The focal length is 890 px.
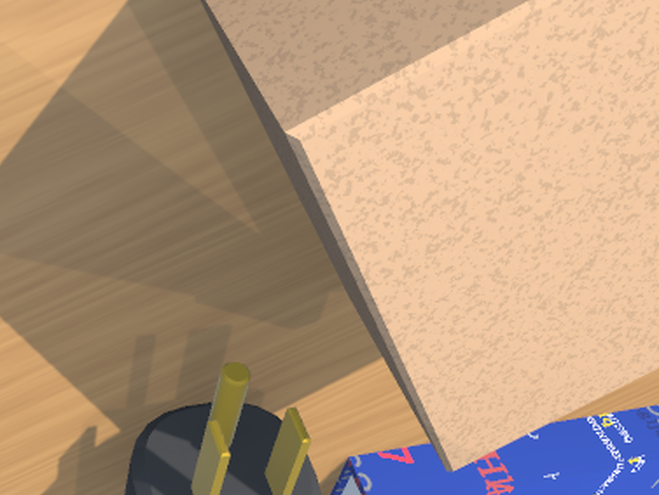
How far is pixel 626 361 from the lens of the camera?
0.122 m

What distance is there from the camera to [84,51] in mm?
99

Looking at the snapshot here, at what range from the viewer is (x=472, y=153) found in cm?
8.2

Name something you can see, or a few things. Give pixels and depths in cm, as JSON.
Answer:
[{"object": "book", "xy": [602, 488], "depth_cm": 21.7}, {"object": "box", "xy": [558, 67], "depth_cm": 7.9}]

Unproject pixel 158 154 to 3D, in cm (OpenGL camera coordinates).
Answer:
(-2.2, 1.2, -11.4)

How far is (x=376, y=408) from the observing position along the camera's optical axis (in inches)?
7.09

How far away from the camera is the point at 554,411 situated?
0.411 ft

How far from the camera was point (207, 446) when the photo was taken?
0.430 feet

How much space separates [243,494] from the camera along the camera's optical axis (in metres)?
0.143

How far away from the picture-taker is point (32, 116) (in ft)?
0.335
